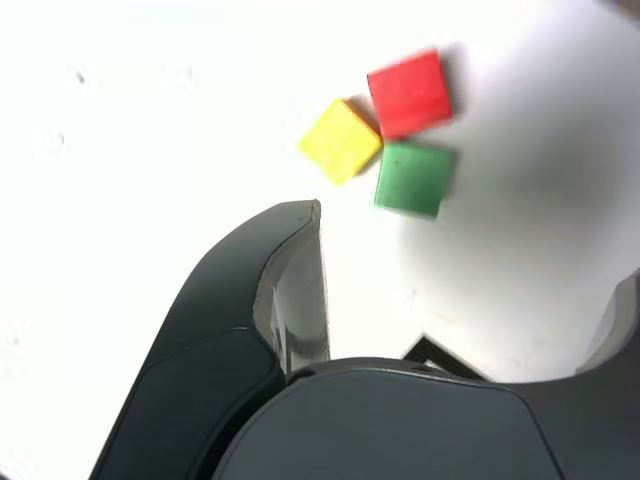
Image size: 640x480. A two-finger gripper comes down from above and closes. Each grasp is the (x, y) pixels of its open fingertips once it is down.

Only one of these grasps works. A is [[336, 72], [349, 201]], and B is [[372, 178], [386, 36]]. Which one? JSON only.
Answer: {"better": "A", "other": "finger_hits_object"}

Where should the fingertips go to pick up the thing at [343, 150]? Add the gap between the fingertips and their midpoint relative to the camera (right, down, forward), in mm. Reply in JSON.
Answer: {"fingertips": [[348, 86], [395, 214]], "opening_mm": 90, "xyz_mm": [38, -59, 261]}

